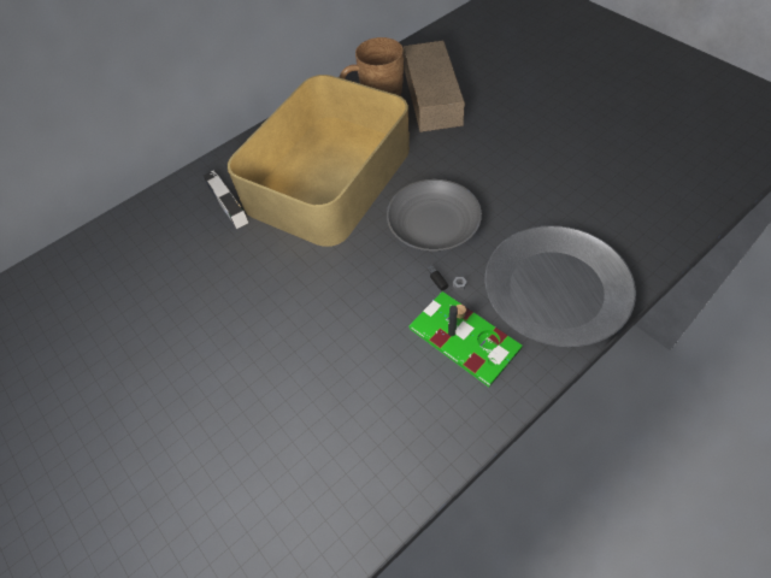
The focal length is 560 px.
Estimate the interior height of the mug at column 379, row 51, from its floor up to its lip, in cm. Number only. 8
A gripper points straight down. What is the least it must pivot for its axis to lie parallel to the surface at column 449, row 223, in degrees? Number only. 90
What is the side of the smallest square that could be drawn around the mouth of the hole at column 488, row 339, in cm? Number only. 3
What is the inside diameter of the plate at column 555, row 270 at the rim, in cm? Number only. 18
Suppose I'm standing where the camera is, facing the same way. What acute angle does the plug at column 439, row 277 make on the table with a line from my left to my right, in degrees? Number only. 61
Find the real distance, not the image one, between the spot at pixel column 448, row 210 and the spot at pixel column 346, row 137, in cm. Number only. 23
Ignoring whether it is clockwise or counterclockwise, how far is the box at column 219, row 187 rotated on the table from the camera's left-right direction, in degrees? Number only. 57
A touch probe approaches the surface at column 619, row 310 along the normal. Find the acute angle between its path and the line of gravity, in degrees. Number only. 27
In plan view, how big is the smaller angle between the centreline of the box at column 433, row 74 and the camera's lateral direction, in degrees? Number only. 82
